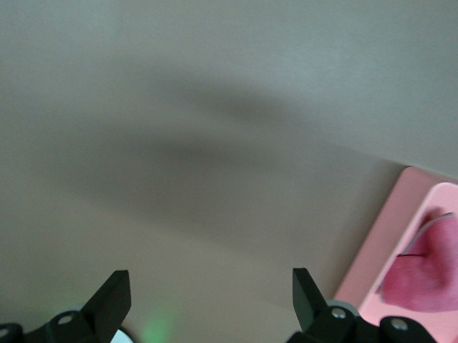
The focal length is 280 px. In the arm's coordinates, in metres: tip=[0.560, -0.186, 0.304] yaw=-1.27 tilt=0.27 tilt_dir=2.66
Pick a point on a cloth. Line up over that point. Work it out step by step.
Cloth: pixel (420, 282)
Where the gripper would land: (258, 152)
Offset right in the picture ≈ 0.262 m
Offset up in the picture ≈ -0.191 m
Picture right, in the arm's axes = (cos(yaw), sin(yaw)) = (cos(-1.27), sin(-1.27)) = (0.296, -0.955)
Picture up, in the arm's axes = (-sin(yaw), cos(yaw)) = (0.955, 0.296)
Move = offset right × picture right + offset up × picture up = 0.262 × (0.296, -0.955) + (-0.191) × (0.955, 0.296) = (-0.105, -0.307) m
Goal = tip + move = (0.560, -0.186) + (-0.105, -0.307) = (0.455, -0.493) m
Distance to move = √((-0.105)² + (-0.307)²) = 0.324 m
Already lined up (within 0.02 m)? 0.324 ≥ 0.02, so no
